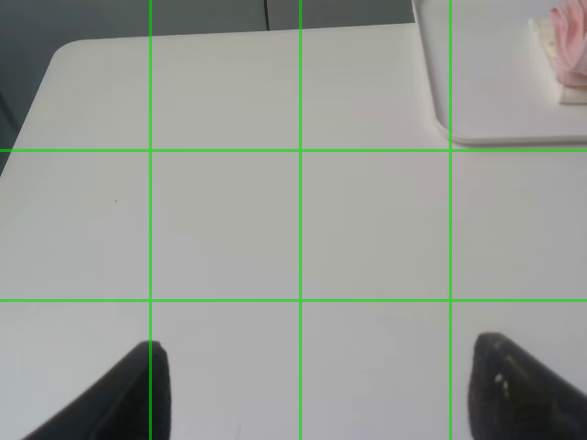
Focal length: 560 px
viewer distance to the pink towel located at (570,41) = 54.7 cm
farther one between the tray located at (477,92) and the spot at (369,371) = The tray located at (477,92)
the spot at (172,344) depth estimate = 40.3 cm
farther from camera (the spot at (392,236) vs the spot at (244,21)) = The spot at (244,21)
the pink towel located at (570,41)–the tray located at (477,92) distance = 9.7 cm
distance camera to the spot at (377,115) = 55.6 cm
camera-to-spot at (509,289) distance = 41.8 cm
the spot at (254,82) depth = 59.8 cm
